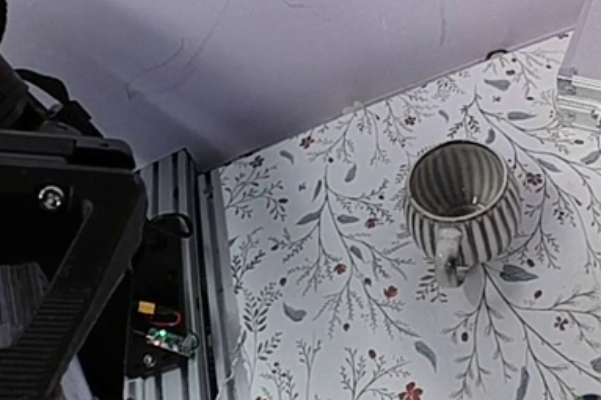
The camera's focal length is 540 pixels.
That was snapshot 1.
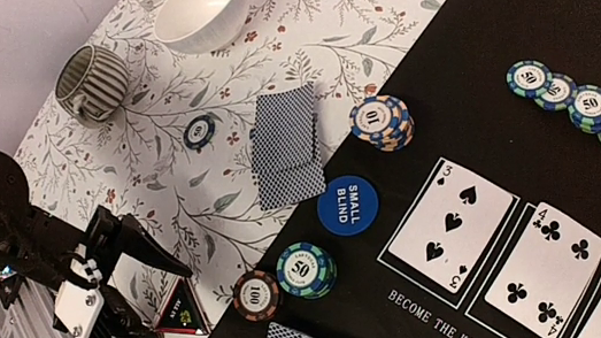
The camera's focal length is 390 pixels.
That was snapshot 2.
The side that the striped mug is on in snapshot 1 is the right.
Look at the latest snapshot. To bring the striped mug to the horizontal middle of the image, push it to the right.
